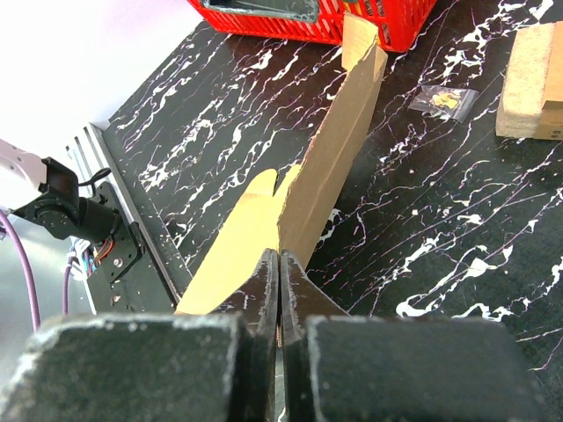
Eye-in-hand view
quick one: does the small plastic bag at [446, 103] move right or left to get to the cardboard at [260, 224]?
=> left
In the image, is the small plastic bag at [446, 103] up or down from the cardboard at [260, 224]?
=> up
